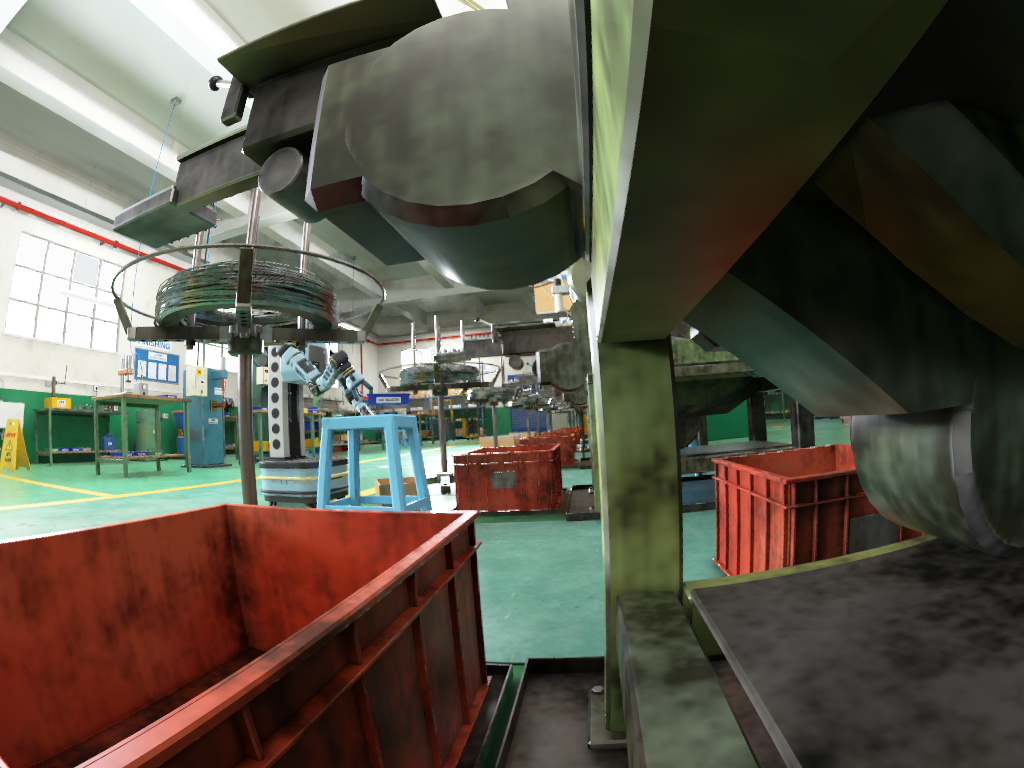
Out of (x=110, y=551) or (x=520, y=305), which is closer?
(x=110, y=551)

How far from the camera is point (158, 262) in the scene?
703.2 centimetres

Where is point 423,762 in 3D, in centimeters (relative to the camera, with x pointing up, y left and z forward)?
(-34.7, 8.1, 32.5)

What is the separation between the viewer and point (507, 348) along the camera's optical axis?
92.39 inches

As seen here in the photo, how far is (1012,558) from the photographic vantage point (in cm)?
22.6

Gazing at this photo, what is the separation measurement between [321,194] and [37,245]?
8565 mm

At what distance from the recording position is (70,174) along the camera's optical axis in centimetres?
475.5

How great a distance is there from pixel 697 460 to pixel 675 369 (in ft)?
1.20

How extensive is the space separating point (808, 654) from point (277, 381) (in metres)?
2.56

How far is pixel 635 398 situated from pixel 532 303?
1525.5 cm

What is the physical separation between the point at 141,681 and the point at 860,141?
885mm

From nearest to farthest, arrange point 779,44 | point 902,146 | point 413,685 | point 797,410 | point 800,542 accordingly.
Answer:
point 779,44 → point 902,146 → point 413,685 → point 800,542 → point 797,410

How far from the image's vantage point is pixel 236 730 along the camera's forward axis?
142 mm

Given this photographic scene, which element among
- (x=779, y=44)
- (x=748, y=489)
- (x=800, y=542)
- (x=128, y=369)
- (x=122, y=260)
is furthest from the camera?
(x=122, y=260)

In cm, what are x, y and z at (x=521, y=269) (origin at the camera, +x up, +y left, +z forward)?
(10.9, -0.9, 43.4)

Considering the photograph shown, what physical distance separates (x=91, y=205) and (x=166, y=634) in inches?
356.84

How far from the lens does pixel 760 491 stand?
742 mm

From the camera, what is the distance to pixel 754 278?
10.96 inches

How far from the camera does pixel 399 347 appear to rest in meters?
17.64

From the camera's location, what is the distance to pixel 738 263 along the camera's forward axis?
0.921 ft

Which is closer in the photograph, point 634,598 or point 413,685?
point 413,685

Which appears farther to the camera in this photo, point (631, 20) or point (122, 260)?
point (122, 260)

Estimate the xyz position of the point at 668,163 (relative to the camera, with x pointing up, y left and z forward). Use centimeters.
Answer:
(6.6, -4.7, 12.5)
